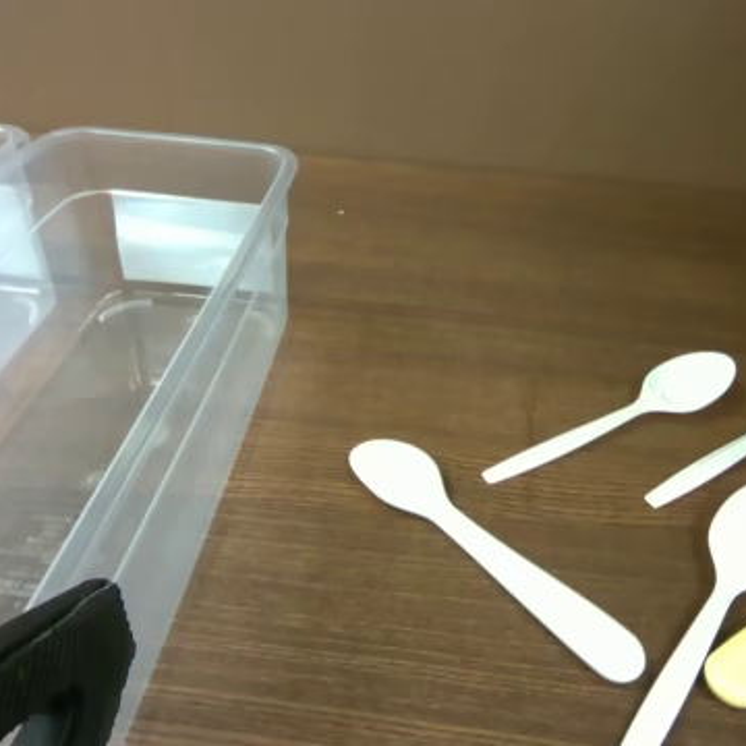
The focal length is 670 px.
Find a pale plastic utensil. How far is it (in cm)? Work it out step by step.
Pixel: (398, 473)
Edges: (365, 442), (634, 679)
Size in pixels = sqrt((634 - 365)^2 + (679 - 442)^2) = 359 px
True size ≈ 15.5 cm
Distance = focal length * true size / size in pixels = 670 * 15.5 / 359 = 28.9 cm
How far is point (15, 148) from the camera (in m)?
0.339
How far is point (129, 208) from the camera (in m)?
0.371
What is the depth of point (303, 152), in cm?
59.1
